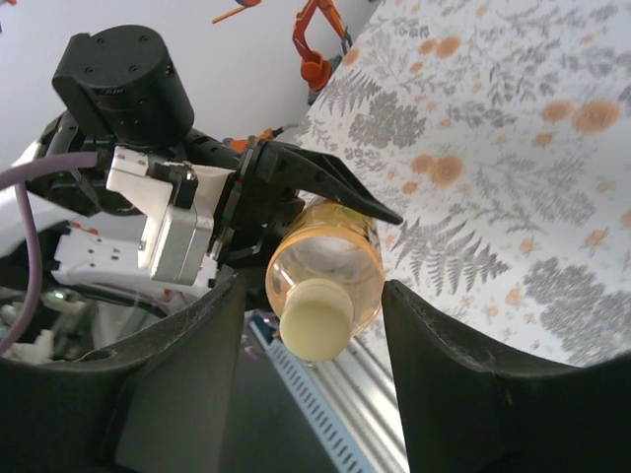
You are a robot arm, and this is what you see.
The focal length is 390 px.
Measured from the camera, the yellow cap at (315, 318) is 156 millimeters away.
